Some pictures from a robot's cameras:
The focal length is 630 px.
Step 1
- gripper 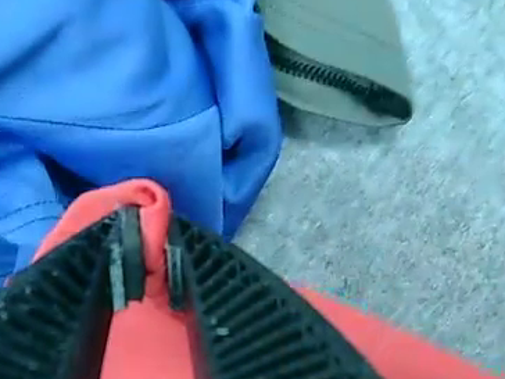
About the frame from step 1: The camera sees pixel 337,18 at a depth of 0.214 m.
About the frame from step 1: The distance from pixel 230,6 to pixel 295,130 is 0.065 m.
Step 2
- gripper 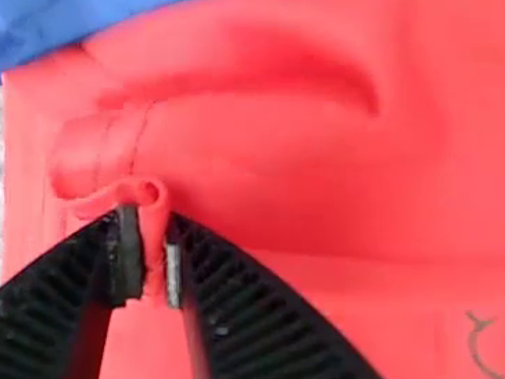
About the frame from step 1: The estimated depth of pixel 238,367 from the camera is 0.090 m.
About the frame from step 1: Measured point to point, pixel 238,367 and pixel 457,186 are 0.177 m apart.
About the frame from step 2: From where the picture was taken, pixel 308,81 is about 0.140 m away.
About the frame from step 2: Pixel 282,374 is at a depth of 0.087 m.
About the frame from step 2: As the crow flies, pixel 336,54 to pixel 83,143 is 0.059 m.
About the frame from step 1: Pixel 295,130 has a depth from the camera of 0.231 m.
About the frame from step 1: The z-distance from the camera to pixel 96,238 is 0.118 m.
